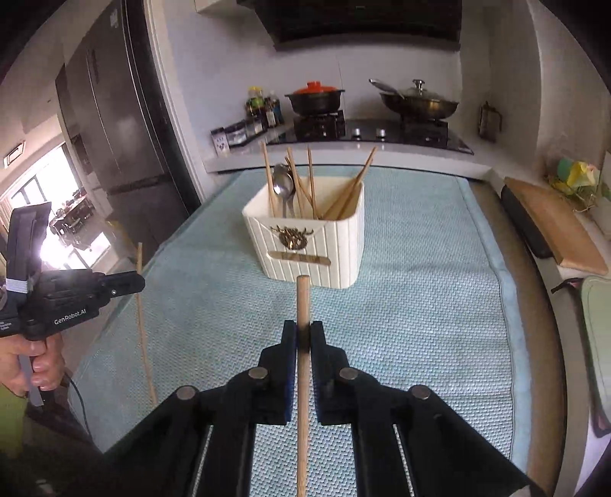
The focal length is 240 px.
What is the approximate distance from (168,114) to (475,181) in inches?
41.99

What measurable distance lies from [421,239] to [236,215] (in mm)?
433

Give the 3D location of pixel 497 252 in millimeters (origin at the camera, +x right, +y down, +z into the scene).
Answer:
(388, -23, 344)

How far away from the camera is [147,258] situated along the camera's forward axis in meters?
1.512

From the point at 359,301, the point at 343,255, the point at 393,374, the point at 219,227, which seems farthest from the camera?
the point at 219,227

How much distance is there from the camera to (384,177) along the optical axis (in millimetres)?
595

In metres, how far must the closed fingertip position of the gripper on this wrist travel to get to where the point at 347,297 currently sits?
0.227

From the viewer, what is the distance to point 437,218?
1.462 ft

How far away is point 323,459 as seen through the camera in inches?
7.40

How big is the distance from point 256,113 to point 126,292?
1.146 meters

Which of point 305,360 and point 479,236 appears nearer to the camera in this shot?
point 305,360

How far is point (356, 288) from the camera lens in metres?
0.355

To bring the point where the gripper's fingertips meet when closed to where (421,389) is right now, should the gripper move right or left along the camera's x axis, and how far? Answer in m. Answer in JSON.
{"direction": "right", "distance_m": 0.041}

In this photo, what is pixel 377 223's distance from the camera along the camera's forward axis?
1.510ft

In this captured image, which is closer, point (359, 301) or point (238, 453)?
point (238, 453)

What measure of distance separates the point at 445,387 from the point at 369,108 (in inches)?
47.92

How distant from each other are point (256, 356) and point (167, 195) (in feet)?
3.186

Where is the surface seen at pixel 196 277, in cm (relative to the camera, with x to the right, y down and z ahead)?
(-20.6, 2.5, 42.7)

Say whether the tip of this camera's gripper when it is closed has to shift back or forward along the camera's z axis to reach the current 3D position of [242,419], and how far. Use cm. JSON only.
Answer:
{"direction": "back", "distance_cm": 7.2}

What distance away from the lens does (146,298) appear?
40.7 cm

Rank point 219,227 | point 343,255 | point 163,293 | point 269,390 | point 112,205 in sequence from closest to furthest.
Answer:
point 269,390, point 343,255, point 163,293, point 219,227, point 112,205

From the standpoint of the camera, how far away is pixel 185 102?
647mm

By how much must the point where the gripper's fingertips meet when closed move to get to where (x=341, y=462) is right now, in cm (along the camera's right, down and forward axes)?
(4.1, 17.5, 5.3)

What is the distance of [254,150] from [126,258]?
1.880 metres

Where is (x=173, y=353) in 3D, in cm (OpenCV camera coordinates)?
(-20.3, 13.9, 31.1)

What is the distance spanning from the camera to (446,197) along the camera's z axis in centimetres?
49.8

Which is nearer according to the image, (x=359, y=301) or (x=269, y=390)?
(x=269, y=390)
